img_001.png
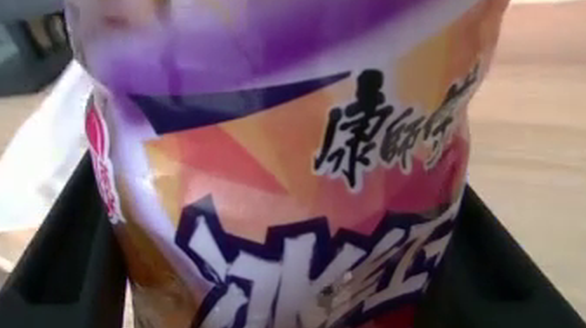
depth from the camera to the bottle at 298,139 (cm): 7
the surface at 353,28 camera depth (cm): 6
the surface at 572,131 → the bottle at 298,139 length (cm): 40
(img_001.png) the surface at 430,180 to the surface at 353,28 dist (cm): 3
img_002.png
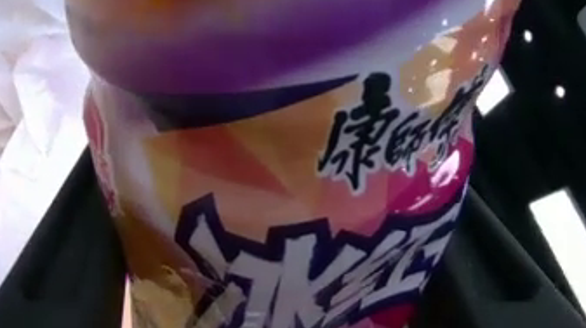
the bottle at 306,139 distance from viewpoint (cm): 7
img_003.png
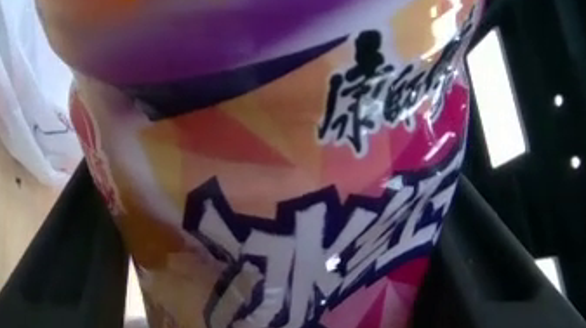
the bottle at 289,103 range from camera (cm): 7
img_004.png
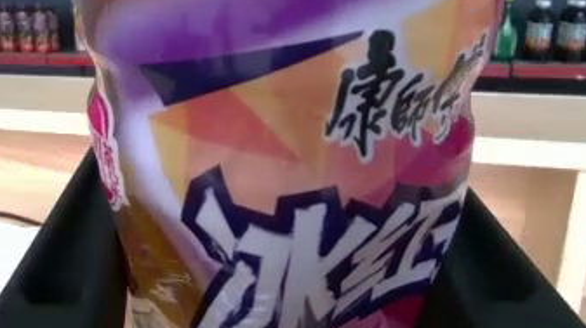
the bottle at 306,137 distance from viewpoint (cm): 7
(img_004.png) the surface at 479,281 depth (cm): 9
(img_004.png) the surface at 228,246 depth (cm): 8
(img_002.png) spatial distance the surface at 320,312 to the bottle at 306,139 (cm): 3
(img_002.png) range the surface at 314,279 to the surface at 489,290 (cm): 3
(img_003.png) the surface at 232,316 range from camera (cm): 8
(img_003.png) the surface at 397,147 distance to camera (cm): 7
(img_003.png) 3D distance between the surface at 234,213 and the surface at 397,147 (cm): 2
